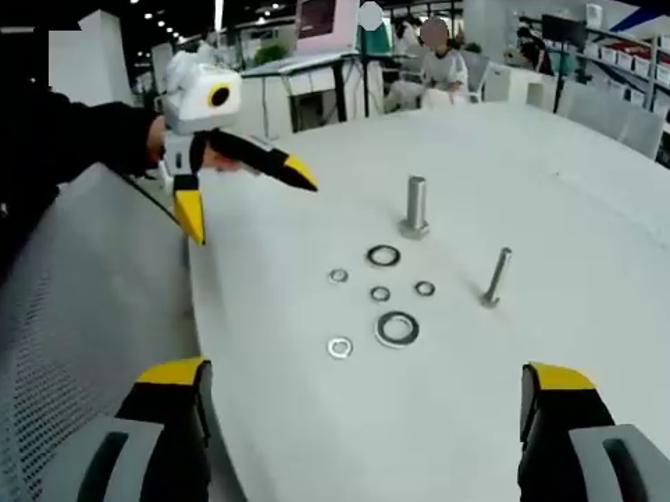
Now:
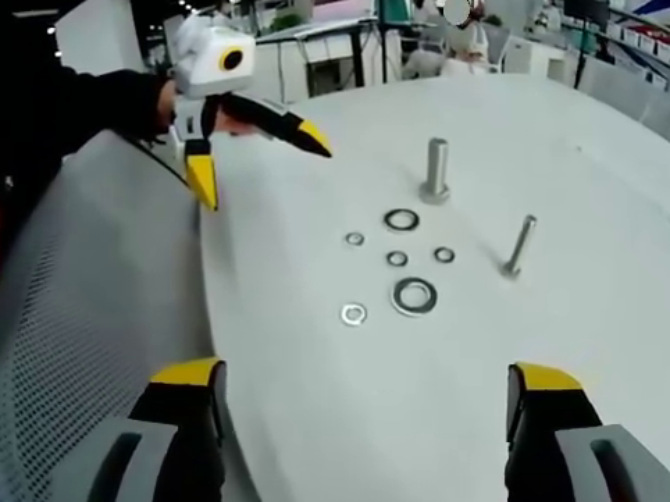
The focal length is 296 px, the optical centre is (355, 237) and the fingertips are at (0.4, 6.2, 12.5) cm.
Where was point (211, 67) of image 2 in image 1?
[200, 103]
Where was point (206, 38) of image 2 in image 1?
[194, 74]
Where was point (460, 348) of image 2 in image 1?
[443, 377]
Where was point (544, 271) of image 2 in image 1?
[523, 300]
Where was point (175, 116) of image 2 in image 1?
[165, 151]
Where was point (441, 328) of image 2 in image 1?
[423, 359]
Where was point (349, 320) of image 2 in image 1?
[336, 353]
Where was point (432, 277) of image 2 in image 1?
[414, 310]
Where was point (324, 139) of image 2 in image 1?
[309, 174]
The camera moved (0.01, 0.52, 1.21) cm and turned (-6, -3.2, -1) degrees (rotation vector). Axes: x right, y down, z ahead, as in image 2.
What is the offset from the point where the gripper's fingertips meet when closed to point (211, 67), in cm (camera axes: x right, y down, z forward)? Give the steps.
Same point in image 1: (200, 103)
Lens distortion: too large to triangulate
Depth ≈ 19.6 cm
Right of the camera ≈ -12.0 cm
Down from the camera ≈ -14.2 cm
From the fingertips = (right, down, depth) - fingertips = (-12.0, -14.2, 19.6) - (0.4, 6.2, 12.5) = (-12.4, -20.4, 7.1) cm
Between the fingers? no
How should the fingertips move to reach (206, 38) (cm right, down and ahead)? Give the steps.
Same point in image 1: (194, 74)
Lens distortion: too large to triangulate
Depth ≈ 18.2 cm
Right of the camera ≈ -12.4 cm
Down from the camera ≈ -16.6 cm
From the fingertips = (right, down, depth) - fingertips = (-12.4, -16.6, 18.2) - (0.4, 6.2, 12.5) = (-12.8, -22.8, 5.7) cm
Between the fingers? no
